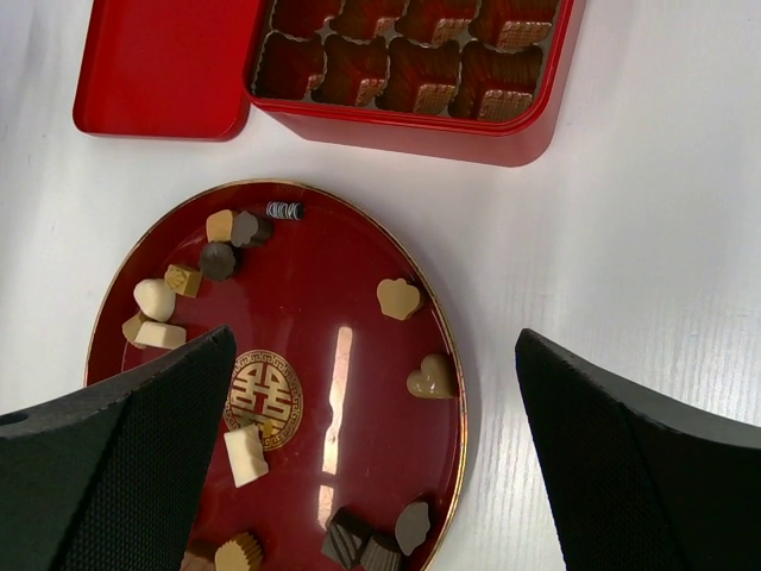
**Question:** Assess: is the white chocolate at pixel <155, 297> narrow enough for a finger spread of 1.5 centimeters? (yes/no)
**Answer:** No

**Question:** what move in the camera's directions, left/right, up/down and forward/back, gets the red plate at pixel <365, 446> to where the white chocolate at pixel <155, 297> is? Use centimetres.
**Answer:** left by 16.2, up by 9.3 and forward by 5.8

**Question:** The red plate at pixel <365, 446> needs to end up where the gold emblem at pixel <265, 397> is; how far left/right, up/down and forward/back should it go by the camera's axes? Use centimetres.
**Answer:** left by 7.1, up by 2.4 and forward by 3.0

